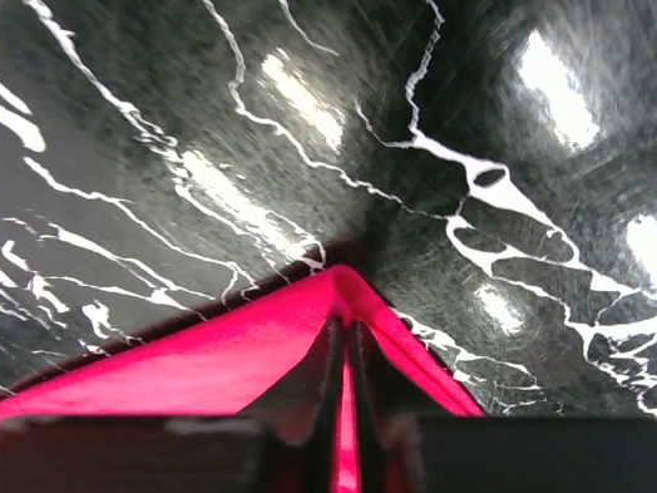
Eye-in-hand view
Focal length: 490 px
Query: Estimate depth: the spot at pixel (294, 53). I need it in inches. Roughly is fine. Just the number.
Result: 4
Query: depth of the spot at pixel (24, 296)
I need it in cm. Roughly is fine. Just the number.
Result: 19
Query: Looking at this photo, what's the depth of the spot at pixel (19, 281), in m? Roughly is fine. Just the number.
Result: 0.18
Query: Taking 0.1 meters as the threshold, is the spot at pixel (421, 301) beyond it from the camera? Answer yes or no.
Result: Yes
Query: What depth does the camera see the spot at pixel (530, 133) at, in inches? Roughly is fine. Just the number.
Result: 4
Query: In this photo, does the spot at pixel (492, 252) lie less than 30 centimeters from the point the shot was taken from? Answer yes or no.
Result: Yes
